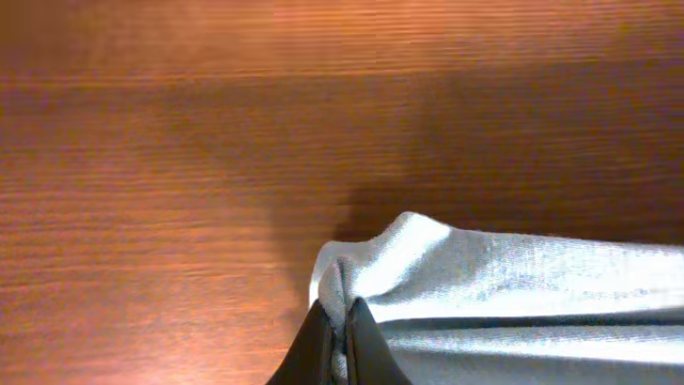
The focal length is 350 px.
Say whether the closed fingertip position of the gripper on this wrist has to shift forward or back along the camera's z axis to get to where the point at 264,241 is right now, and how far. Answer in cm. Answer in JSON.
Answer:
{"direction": "forward", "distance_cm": 9.2}

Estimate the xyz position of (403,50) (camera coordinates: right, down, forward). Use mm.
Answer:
(32, -75, 182)

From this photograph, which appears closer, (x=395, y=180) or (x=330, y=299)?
(x=330, y=299)

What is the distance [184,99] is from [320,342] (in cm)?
15.8

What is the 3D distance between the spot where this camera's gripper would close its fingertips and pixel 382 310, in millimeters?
77

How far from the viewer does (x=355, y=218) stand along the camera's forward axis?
18.8 cm

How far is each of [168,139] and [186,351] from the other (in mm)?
117

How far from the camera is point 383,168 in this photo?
0.186 metres

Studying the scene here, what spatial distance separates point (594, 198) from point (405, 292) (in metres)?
0.120

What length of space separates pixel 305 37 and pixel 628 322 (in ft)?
0.739

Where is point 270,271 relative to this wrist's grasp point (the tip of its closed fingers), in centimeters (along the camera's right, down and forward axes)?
(-3.8, 0.9, 9.4)

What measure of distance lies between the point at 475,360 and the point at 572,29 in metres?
0.181

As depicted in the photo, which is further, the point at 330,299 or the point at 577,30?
the point at 577,30

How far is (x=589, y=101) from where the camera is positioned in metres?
0.186

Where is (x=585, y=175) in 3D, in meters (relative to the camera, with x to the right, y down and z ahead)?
(0.133, -0.009, 0.189)

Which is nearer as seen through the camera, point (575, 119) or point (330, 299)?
point (330, 299)

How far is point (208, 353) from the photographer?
0.630 ft

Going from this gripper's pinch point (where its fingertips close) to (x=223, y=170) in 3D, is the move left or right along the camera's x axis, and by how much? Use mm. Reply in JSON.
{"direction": "left", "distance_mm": 62}

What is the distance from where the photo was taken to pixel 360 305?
0.284 feet

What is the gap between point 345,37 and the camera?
0.181 meters

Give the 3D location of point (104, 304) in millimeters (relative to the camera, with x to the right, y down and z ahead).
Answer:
(-131, 61, 189)

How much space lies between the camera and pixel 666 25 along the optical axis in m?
0.184

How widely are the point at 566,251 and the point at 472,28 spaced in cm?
12.4

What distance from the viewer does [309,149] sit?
0.184 metres

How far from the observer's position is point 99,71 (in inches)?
7.05
